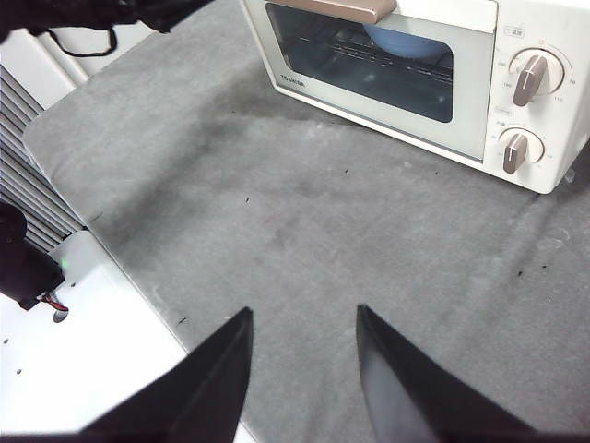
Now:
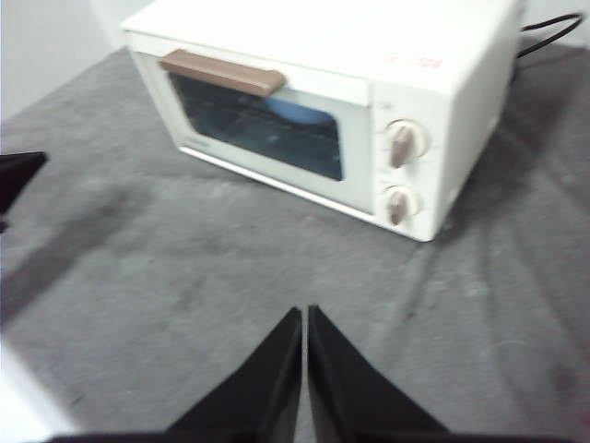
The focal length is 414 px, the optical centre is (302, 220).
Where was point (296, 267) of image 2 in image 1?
[390, 213]
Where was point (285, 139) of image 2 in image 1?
[385, 78]
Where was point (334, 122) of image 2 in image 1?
[448, 53]
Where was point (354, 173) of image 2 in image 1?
[465, 114]
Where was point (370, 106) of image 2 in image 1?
[494, 32]
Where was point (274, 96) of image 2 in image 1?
[381, 24]
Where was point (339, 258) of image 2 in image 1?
[438, 207]
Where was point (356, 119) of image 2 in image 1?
[475, 48]
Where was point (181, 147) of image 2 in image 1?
[276, 86]
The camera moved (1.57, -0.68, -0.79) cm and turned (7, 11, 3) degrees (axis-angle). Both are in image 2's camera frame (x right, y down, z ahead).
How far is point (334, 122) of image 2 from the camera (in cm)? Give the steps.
In image 1: (448, 53)
Lens distortion: small
Without the rotation = (448, 53) rotated by (-7, -11, -3) degrees = (353, 111)
Shift in x = 353 - 334 = 19 px
Pixels from centre = 353 - 302 = 51 px
Depth = (focal length × move right - pixels from centre × move ahead) / shift = (414 × 1.57 - 51 × (-0.79)) / 19 = (649.98 - (-40.29)) / 19 = 690.27 / 19 = 36.3 cm
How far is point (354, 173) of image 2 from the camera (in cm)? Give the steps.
In image 1: (465, 114)
Lens distortion: small
Without the rotation = (465, 114) rotated by (-7, -11, -3) degrees = (372, 165)
Shift in x = 372 - 354 = 18 px
Pixels from centre = 372 - 302 = 70 px
Depth = (focal length × move right - pixels from centre × move ahead) / shift = (414 × 1.57 - 70 × (-0.79)) / 18 = (649.98 - (-55.3)) / 18 = 705.28 / 18 = 39.2 cm
